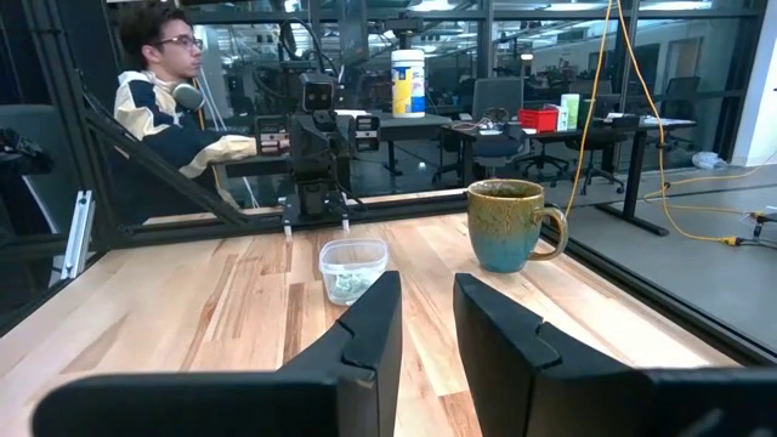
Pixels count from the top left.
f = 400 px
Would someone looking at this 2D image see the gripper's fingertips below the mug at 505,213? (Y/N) Y.
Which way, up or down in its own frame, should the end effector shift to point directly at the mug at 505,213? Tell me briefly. Move the gripper down.
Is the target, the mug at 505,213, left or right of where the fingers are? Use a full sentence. In this image, the mug at 505,213 sits on the gripper's right.
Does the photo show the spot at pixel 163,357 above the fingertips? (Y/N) N.
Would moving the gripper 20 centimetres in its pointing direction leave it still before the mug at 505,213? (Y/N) Y
